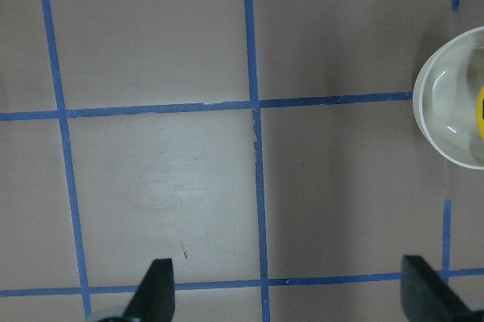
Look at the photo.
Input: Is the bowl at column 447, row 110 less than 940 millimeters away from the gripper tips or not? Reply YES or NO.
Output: YES.
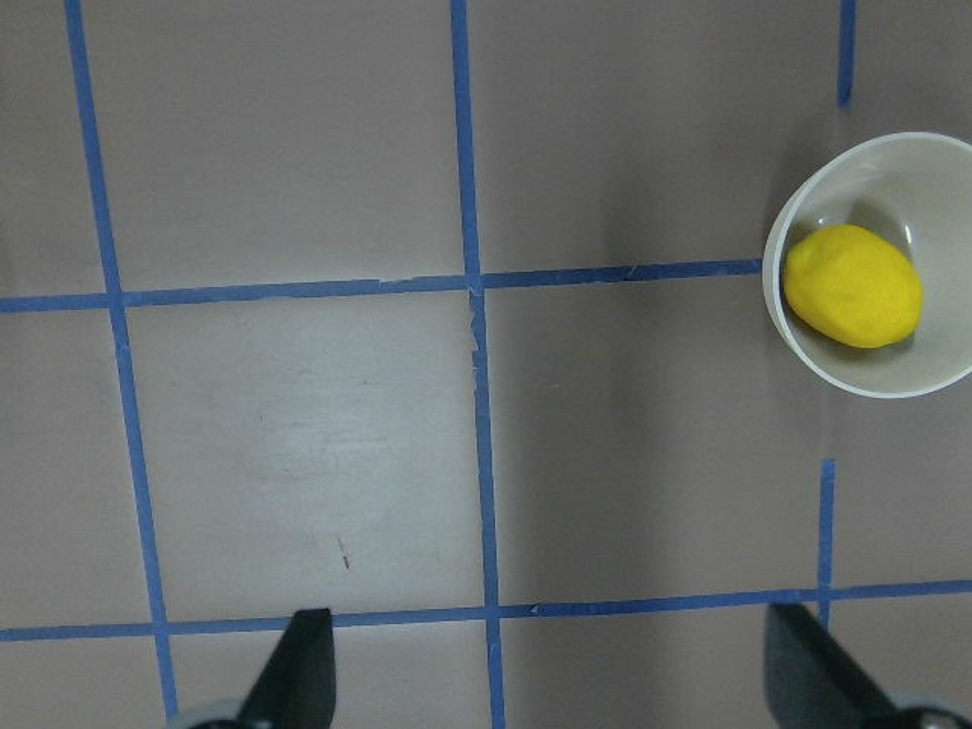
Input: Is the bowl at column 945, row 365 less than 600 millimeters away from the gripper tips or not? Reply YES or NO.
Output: YES.
